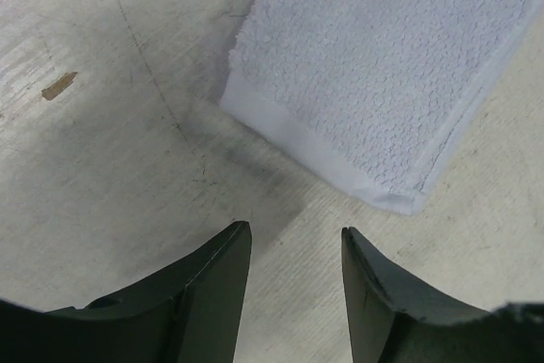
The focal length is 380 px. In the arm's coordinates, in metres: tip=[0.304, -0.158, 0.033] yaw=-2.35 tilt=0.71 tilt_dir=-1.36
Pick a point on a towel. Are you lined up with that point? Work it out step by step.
Towel: at (368, 57)
Where the gripper would land, going straight down: (276, 215)
Offset right in the picture ≈ 0.041 m
Offset up in the picture ≈ 0.066 m
Picture right, in the arm's axes = (cos(yaw), sin(yaw)) = (cos(-2.35), sin(-2.35)) = (-0.703, -0.711)
Picture up, in the arm's axes = (-sin(yaw), cos(yaw)) = (0.711, -0.703)
Move = offset right × picture right + offset up × picture up = 0.041 × (-0.703, -0.711) + 0.066 × (0.711, -0.703) = (0.018, -0.076) m
Target = tip + move = (0.304, -0.158) + (0.018, -0.076) = (0.322, -0.234) m
Distance to move = √(0.018² + (-0.076)²) = 0.078 m
Lined up (within 0.02 m)? 0.078 ≥ 0.02, so no
